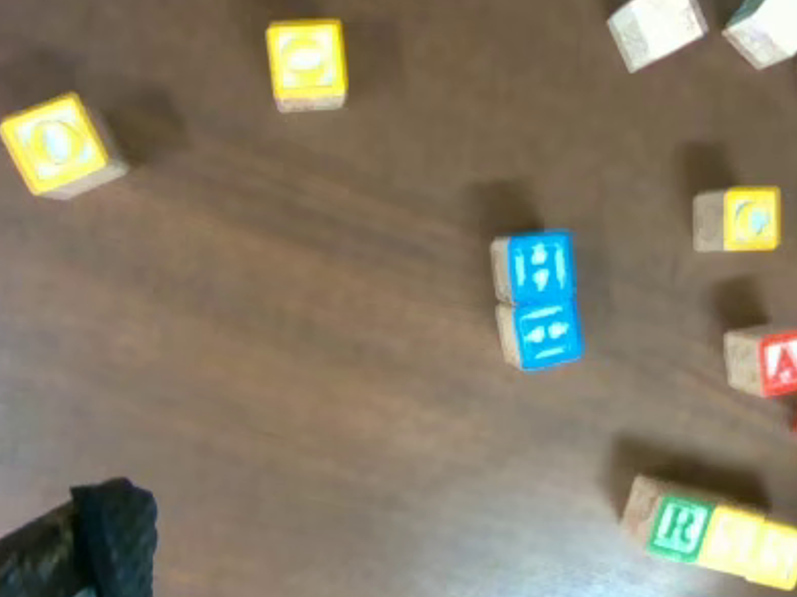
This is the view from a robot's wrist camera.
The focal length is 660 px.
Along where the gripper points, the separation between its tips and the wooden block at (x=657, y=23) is 26.9 cm.
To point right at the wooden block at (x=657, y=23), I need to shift 8.5 cm right and 4.3 cm up.
